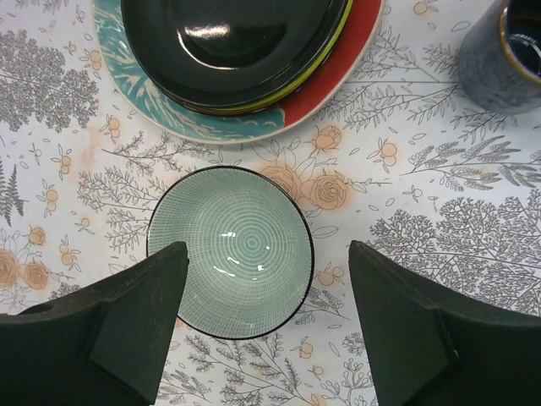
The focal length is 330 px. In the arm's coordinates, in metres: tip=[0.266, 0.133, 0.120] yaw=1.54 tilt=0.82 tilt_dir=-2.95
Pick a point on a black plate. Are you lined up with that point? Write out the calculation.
Black plate: at (221, 54)
Where the gripper would land if lowered straight down: (295, 226)
Offset right in the image: about -0.044 m
Offset up in the image: about 0.110 m
Image right, in the arm's axes = (cos(yaw), sin(yaw)) = (cos(1.54), sin(1.54)) = (0.031, 1.000)
Image up, in the arm's axes = (-sin(yaw), cos(yaw)) = (-1.000, 0.031)
Move = offset right * image right + offset up * image up = -0.044 * (0.031, 1.000) + 0.110 * (-1.000, 0.031) = (-0.111, -0.041) m
Goal = tip + move = (0.266, 0.133) + (-0.111, -0.041) = (0.155, 0.092) m
Distance to move = sqrt((-0.111)^2 + (-0.041)^2) = 0.118 m
Lined up (within 0.02 m)? 0.118 >= 0.02, so no
